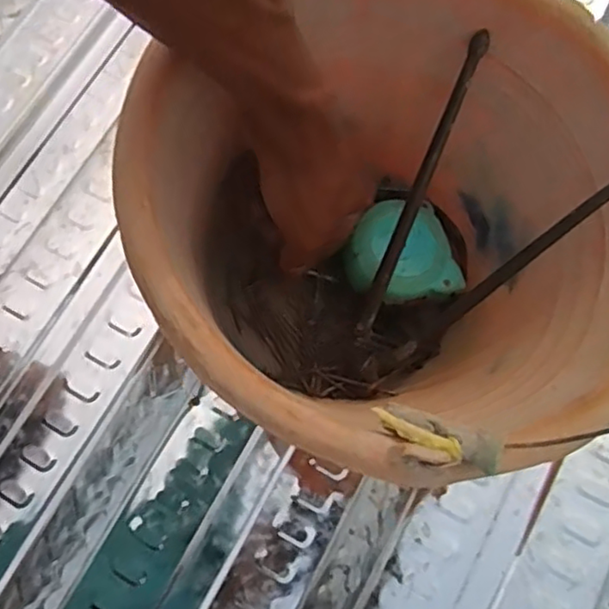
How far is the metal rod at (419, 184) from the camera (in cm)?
40.0
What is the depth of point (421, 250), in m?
0.446
